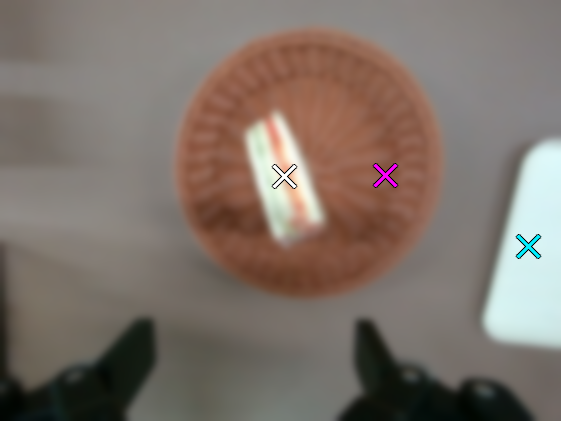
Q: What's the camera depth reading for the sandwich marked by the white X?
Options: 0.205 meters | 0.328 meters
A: 0.328 meters
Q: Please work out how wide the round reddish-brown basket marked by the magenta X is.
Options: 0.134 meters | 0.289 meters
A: 0.289 meters
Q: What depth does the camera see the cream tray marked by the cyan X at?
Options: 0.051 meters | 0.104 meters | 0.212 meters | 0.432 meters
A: 0.432 meters
